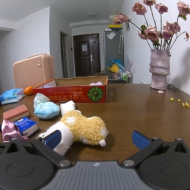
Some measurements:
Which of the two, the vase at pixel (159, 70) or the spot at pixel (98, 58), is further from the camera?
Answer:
The spot at pixel (98, 58)
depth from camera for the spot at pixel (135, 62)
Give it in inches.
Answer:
~71.5 in
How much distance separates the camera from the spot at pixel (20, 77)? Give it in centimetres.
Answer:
~63.0 cm
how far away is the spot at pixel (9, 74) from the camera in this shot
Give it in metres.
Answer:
~2.846 m
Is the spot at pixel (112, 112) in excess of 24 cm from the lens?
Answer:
Yes
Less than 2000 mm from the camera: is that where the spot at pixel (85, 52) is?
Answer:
No
